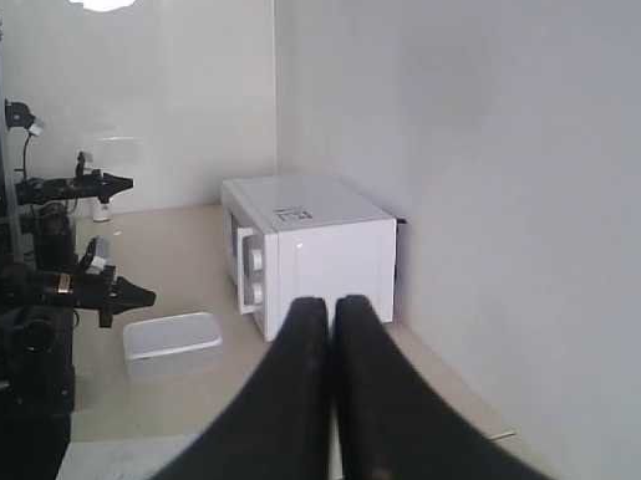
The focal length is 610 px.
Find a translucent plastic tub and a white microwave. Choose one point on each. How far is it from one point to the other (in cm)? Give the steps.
Translucent plastic tub: at (173, 345), depth ≈ 116.7 cm
White microwave: at (310, 245), depth ≈ 123.6 cm
Gap across the image ≈ 31.4 cm
Depth gap = 123.6 - 116.7 = 6.9 cm
Distance = √(gap across the image² + depth gap²) = √(31.4² + 6.9²) = 32.1 cm
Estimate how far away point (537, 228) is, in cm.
90.4
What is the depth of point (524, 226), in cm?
92.7
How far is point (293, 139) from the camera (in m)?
1.93
